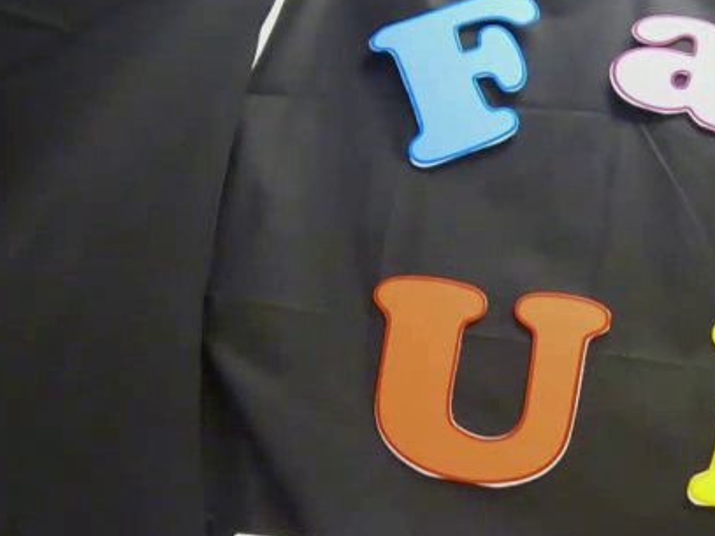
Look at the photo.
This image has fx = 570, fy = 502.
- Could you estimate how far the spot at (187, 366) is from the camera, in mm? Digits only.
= 538
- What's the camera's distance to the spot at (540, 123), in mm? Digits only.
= 347
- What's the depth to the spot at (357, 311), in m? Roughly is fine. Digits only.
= 0.42
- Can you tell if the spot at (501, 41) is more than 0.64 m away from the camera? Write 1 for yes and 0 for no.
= 0
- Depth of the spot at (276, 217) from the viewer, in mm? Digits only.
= 461
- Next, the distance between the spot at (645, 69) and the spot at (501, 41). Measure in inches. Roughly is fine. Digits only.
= 4
